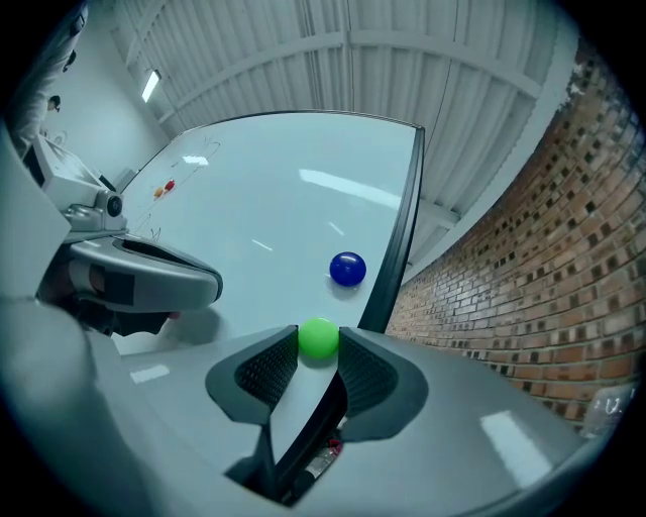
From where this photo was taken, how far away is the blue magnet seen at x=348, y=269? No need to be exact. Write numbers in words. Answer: Twelve centimetres
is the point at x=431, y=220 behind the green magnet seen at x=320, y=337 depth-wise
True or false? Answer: True
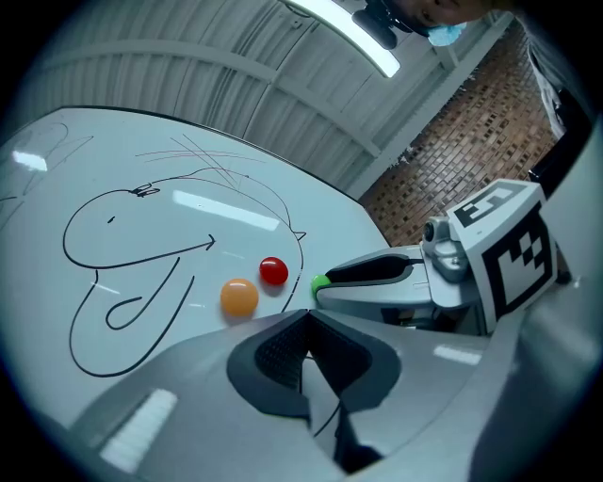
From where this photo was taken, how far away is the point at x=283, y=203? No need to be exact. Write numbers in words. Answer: Twenty-three centimetres
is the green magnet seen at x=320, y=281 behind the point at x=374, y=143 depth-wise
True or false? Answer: False
